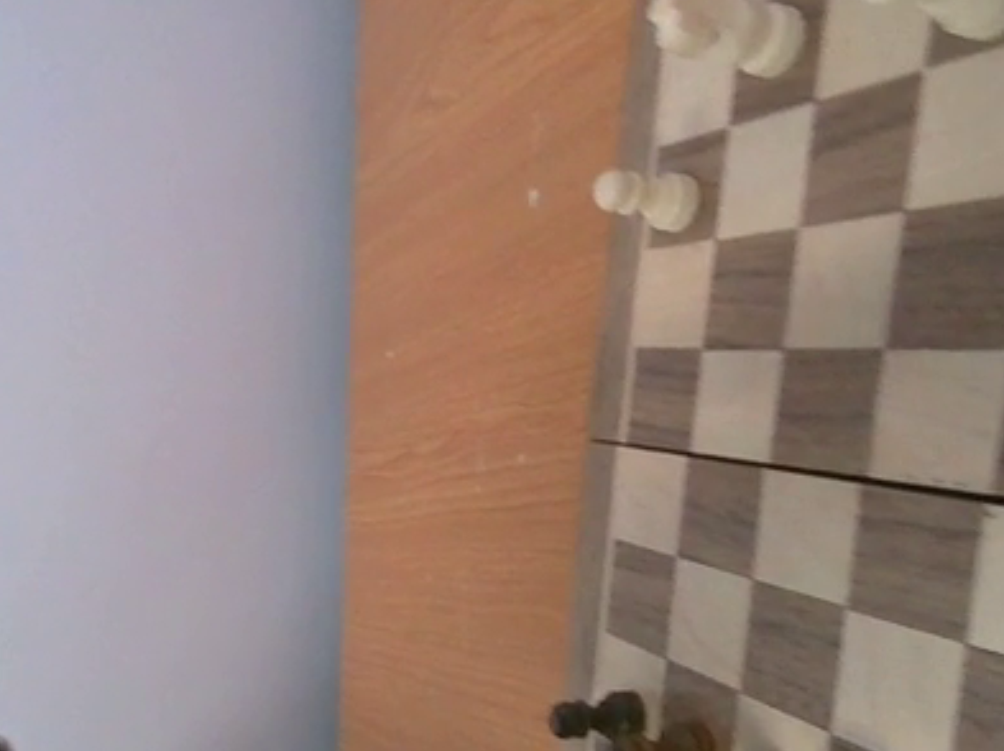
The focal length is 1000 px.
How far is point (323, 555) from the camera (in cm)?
67.7
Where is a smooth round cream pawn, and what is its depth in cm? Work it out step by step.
Position in the image: (665, 197)
Opposite edges: (593, 199), (697, 204)
Size in pixels = sqrt((697 - 593)**2 + (204 - 199)**2) = 104 px
True size ~ 2.9 cm
Distance from the camera = focal length * true size / size in pixels = 1000 * 2.9 / 104 = 27.9 cm
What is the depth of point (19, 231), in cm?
61.2
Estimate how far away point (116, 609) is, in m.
0.632
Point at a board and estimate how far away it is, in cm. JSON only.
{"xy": [897, 425], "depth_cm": 21.5}
